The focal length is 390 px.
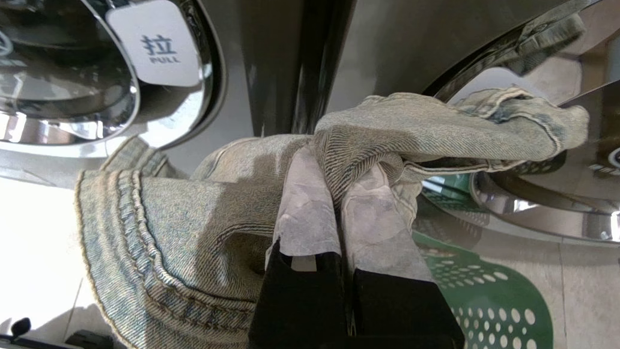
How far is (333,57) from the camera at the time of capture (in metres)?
0.314

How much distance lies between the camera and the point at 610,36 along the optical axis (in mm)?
222

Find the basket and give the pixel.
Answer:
(489, 307)

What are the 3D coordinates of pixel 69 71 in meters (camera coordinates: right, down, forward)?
(-0.232, -0.100, 0.367)

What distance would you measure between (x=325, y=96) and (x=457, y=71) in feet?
0.426

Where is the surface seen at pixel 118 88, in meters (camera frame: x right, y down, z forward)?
(-0.193, -0.087, 0.388)

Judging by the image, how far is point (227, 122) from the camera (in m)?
0.433

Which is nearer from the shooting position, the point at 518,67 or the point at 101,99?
the point at 518,67

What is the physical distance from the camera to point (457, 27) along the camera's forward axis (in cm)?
23.6

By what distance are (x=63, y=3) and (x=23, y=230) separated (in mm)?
729

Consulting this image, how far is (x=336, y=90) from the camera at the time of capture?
13.75 inches

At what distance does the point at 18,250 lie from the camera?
0.804 m

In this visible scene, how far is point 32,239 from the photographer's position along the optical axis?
813 millimetres

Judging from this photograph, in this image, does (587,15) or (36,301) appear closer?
(587,15)

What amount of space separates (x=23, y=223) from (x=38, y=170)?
0.261 metres

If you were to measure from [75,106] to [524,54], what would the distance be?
0.436 metres

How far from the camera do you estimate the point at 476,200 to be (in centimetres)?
48.1

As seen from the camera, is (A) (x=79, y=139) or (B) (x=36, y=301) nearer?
(A) (x=79, y=139)
